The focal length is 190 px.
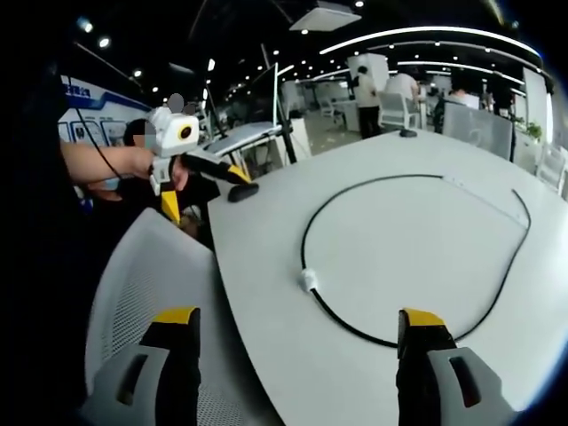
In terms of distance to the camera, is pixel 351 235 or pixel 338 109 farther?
pixel 338 109

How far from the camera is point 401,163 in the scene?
0.509 metres

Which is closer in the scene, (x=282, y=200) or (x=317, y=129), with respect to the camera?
(x=282, y=200)

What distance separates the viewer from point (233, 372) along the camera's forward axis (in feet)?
0.570

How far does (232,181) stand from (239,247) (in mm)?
128

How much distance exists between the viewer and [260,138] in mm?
582

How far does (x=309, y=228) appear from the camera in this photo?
1.174 feet

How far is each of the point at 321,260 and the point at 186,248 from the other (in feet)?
0.831

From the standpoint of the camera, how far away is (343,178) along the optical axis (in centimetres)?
49.5

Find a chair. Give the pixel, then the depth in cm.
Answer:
(143, 284), 19.0 cm

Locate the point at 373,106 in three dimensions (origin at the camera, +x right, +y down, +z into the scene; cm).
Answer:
(142.7, -202.1, 265.3)

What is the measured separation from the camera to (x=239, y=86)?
3.846 meters

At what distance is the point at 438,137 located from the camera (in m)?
0.702

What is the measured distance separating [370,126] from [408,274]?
3.554 meters

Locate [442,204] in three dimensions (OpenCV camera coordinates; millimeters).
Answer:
(329, -37, 315)

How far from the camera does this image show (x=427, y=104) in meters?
2.417

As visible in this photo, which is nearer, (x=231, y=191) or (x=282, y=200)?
(x=282, y=200)

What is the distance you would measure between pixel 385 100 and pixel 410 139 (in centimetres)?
226.0
